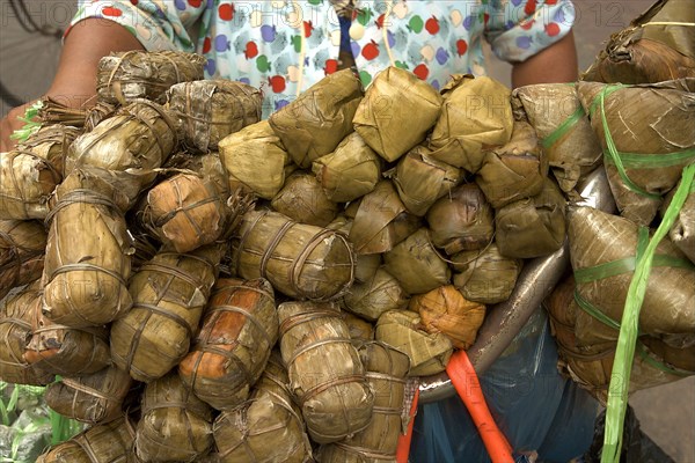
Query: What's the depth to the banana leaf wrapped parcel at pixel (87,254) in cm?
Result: Approximately 88.1 cm.
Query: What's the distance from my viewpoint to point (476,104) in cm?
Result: Approximately 97.9 cm.
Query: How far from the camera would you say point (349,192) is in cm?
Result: Approximately 99.0 cm.
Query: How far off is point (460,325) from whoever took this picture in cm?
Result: Approximately 101.9 cm.
